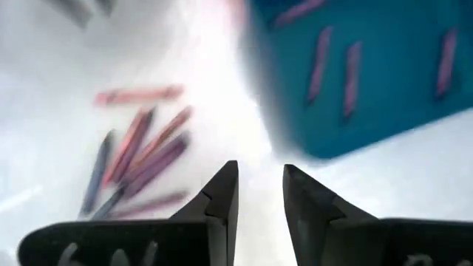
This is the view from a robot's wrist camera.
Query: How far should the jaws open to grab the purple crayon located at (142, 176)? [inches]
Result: 0.8 inches
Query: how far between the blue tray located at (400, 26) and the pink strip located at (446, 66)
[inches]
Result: 2.8 inches
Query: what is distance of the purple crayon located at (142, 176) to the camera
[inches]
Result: 10.8 inches
